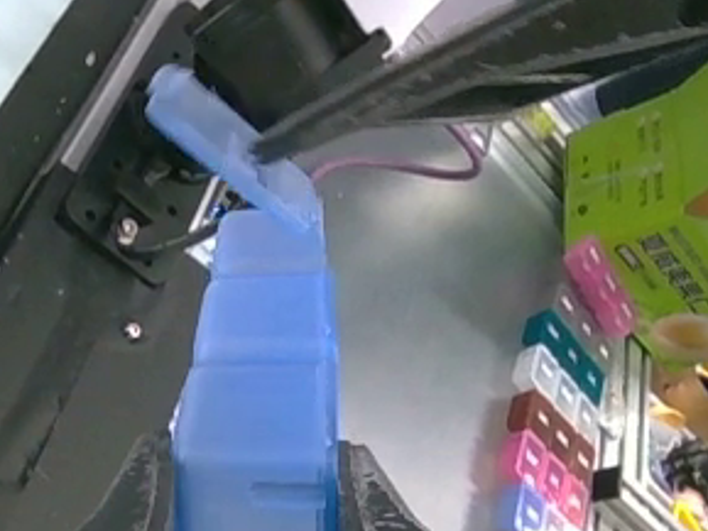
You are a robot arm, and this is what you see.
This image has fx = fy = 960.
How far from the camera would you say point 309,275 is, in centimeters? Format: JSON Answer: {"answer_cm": 16.6}
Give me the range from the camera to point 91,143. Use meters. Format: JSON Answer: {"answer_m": 0.526}
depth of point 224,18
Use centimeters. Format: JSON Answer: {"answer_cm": 46.1}
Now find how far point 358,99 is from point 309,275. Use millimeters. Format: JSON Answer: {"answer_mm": 35}
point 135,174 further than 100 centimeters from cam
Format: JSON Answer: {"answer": false}
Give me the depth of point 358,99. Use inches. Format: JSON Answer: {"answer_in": 7.0}
